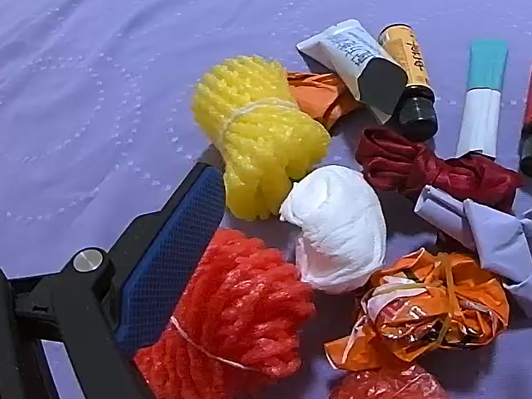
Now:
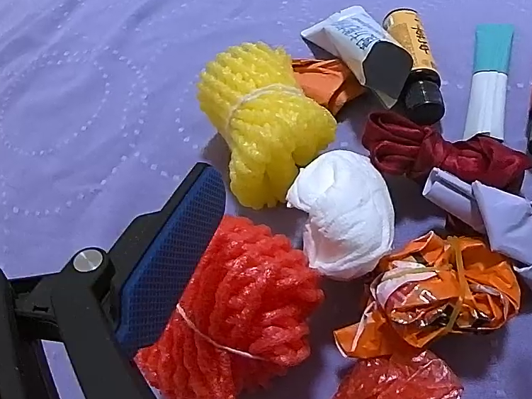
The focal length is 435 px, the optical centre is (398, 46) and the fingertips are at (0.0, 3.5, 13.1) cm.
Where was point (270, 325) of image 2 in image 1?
[262, 337]
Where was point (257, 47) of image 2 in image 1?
[252, 60]
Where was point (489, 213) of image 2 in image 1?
[479, 231]
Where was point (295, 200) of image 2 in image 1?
[288, 214]
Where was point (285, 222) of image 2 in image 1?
[278, 236]
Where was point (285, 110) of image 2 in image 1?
[279, 124]
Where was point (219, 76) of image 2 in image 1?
[215, 89]
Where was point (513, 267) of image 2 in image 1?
[502, 284]
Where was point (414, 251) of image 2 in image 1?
[404, 267]
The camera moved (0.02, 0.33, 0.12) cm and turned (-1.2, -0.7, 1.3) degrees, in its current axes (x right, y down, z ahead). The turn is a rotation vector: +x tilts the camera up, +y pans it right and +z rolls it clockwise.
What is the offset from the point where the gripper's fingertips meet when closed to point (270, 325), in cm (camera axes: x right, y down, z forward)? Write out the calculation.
Same point in image 1: (262, 337)
Lens distortion: too large to triangulate
Estimated depth ≈ 10.2 cm
Right of the camera ≈ -3.7 cm
Down from the camera ≈ 8.0 cm
Offset = (right, down, depth) - fingertips = (-3.7, 8.0, 10.2) - (0.0, 3.5, 13.1) = (-3.7, 4.5, -2.9) cm
Would closing now pinch that exact spot? no
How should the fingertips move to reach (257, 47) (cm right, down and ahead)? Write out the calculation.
Same point in image 1: (252, 60)
Lens distortion: small
With the camera's turn undone = (252, 60) rotated by (1.2, 0.7, -1.3) degrees = (258, 54)
Disparity in y = 54 - 47 = 7 px, too small to triangulate
Estimated depth ≈ 19.7 cm
Right of the camera ≈ -6.6 cm
Down from the camera ≈ 0.1 cm
Offset = (right, down, depth) - fingertips = (-6.6, 0.1, 19.7) - (0.0, 3.5, 13.1) = (-6.6, -3.4, 6.6) cm
Would closing now pinch that exact spot? no
